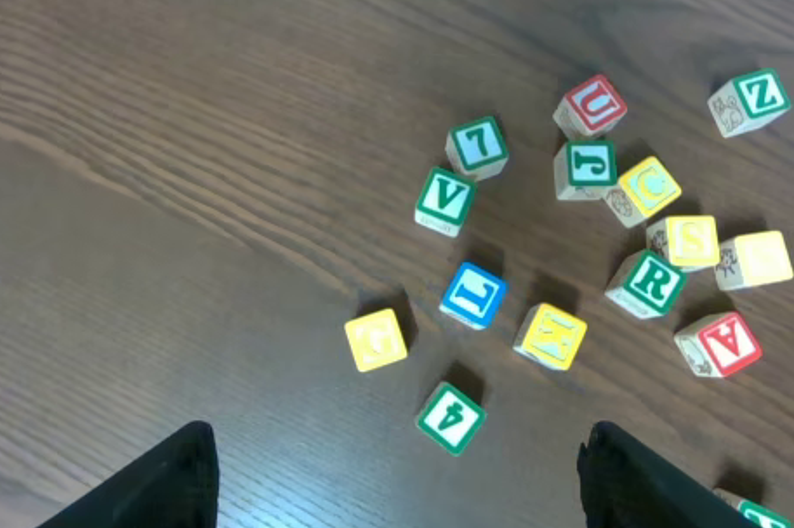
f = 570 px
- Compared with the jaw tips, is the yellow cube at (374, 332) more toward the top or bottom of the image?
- top
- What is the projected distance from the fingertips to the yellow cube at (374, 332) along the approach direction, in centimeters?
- 20.6 cm
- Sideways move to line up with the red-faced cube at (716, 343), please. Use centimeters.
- 18.8 cm right
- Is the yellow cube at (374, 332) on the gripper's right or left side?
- left
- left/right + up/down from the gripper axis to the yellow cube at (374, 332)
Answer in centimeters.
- 1.2 cm left / 11.4 cm down
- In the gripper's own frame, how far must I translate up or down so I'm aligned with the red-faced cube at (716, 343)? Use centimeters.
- 11.7 cm down
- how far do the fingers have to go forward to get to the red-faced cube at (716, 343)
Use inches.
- 7.9 in
